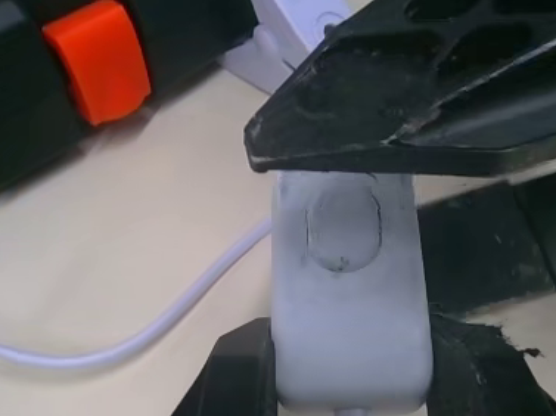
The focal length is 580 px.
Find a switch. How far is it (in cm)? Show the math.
Pixel: (347, 289)
Edge pixels: (272, 292), (424, 292)
Size in pixels = 424 - 272 = 152 px
Physical size ≈ 2.3 cm
Depth = focal length · physical size / size in pixels = 580 · 2.3 / 152 = 8.8 cm
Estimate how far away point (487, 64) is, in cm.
6.7
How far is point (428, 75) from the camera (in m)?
0.072
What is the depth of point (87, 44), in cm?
20.8
